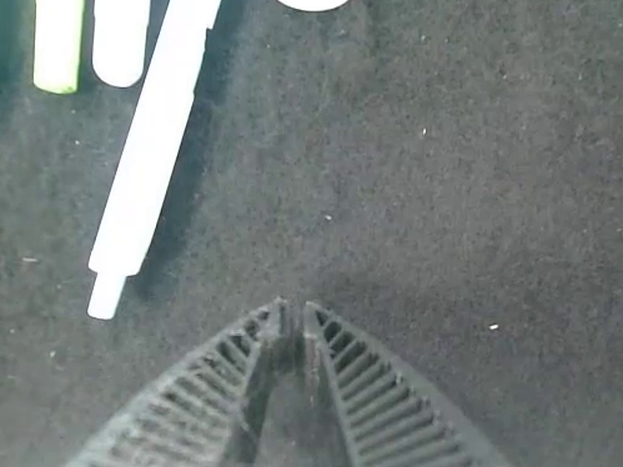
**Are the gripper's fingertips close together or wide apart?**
The fingertips are close together, nearly shut.

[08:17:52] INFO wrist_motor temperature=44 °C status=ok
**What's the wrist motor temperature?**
44 °C

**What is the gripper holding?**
The gripper isn't holding anything.

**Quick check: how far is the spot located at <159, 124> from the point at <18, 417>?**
Somewhere around 3.3 in.

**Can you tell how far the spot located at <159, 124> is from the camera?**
Somewhere near 6.0 in.

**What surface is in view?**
A dark grey, fabric-like surface

